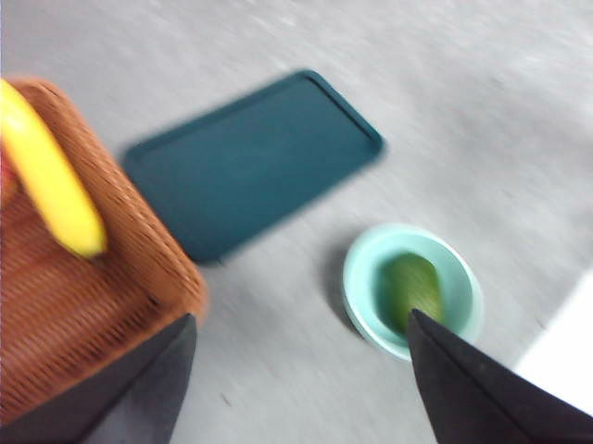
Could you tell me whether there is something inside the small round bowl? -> Yes, there is an object inside the bowl.
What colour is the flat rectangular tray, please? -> The tray is a dark teal colour.
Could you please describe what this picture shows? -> A grey surface holds a brown container with a yellow, elongated object in it, a dark rectangular tray, and a small round bowl with a green object inside, with dark gripper fingers at the bottom edge.
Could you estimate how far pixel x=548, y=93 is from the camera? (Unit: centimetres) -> approximately 61.5 cm
